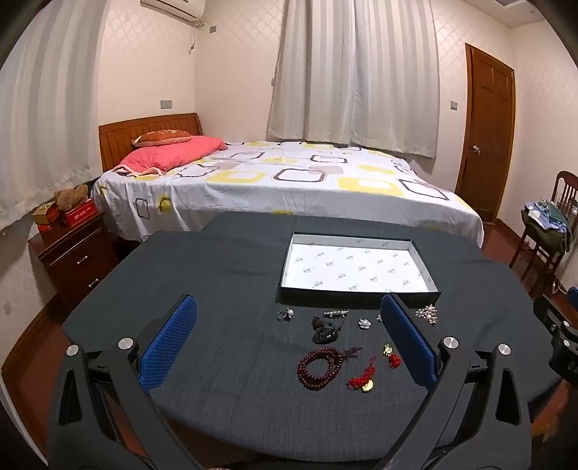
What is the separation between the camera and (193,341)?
31.5 cm

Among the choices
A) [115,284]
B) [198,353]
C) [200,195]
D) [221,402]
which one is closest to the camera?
[221,402]

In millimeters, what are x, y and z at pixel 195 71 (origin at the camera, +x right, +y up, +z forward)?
(-1032, 1784, 1809)

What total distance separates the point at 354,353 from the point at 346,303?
10.8 cm

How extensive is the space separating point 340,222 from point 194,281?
496 millimetres

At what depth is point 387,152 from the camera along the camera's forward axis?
6.119ft

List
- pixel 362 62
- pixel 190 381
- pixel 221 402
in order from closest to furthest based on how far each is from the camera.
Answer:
pixel 221 402
pixel 190 381
pixel 362 62

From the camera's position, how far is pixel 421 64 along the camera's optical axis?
1.360m

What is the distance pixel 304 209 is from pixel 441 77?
2.137 metres

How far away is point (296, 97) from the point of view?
5.919 feet

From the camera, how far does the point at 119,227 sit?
1.004 meters

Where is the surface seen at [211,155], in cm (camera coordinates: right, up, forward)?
(-58.1, 57.6, 151.5)

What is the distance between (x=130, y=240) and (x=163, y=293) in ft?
2.858

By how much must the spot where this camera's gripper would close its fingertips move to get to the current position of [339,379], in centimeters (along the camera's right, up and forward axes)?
(7.2, -17.5, 13.4)

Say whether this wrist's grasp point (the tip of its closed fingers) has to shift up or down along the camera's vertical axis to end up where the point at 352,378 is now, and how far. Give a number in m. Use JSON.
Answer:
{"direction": "down", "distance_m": 0.175}

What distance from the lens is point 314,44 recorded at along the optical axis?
147.1cm

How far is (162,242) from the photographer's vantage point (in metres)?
0.579

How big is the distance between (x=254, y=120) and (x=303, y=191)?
1635mm

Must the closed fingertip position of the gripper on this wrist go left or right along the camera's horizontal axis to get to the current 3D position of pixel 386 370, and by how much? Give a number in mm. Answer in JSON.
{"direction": "right", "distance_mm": 149}

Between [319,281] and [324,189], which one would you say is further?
[324,189]

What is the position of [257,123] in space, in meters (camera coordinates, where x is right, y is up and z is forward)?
(-0.319, 1.105, 2.039)

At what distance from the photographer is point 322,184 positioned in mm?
836

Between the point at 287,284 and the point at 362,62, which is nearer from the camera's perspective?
the point at 287,284

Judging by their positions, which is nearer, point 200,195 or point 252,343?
point 252,343

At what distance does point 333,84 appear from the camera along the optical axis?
1.664 metres

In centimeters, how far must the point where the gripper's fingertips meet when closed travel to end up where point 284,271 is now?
31.4

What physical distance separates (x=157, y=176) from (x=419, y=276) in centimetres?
119.3
